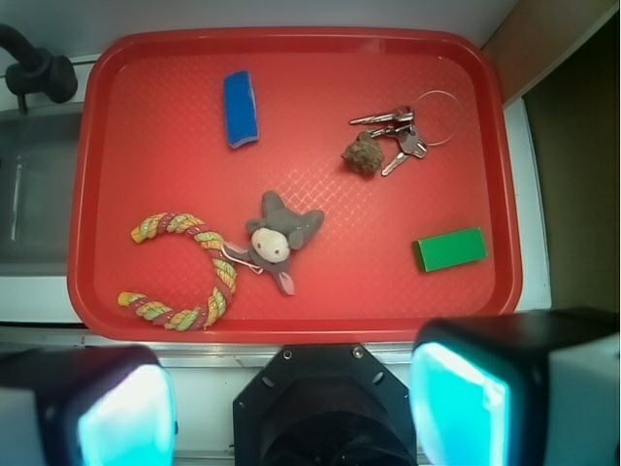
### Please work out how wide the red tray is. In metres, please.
0.418 metres

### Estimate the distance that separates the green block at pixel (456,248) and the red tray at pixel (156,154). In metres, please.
0.304 metres

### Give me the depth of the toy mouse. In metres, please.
0.290 metres

